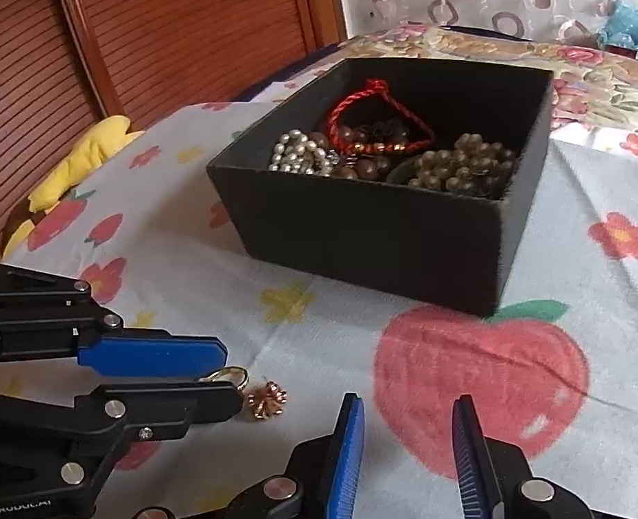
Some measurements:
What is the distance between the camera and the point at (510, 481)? Around 7.3 cm
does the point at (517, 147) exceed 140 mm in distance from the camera Yes
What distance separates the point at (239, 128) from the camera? Around 34.8 cm
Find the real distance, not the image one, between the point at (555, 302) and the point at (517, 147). Around 9.7 cm
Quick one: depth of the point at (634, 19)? Around 120.7 cm
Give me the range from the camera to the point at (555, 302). Around 14.9 cm
